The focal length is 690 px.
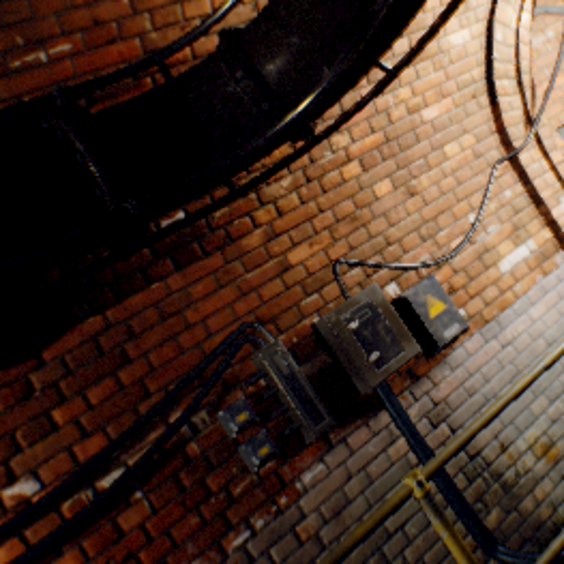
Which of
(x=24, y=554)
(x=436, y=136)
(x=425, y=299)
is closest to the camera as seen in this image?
(x=24, y=554)

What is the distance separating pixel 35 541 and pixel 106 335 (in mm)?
893

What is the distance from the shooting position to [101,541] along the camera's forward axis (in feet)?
10.8

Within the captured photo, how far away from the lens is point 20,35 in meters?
2.90

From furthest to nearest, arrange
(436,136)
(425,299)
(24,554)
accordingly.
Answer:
1. (436,136)
2. (425,299)
3. (24,554)

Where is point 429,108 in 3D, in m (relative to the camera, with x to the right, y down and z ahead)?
(0.97, -1.12, 4.25)

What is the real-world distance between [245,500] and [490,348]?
5.59ft

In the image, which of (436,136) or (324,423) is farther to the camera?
(436,136)

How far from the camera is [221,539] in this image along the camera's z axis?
3.44 metres

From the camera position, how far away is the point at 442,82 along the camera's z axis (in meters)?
4.28

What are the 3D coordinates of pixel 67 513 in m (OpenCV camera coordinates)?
(-0.88, 0.99, 3.28)

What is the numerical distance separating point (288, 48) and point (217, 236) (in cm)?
129

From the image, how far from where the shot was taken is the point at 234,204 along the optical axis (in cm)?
368

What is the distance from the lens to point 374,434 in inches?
149

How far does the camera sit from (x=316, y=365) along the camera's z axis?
3.78 metres

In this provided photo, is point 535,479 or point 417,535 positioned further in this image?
point 535,479

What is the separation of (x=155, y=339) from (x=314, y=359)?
83 cm

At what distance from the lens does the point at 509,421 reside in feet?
13.2

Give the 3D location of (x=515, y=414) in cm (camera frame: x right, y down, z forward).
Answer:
(144, 81, 406)

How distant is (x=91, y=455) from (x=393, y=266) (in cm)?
183

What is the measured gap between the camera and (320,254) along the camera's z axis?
3.90 metres

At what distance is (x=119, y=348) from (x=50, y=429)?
1.45 feet

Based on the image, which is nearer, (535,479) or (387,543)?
(387,543)
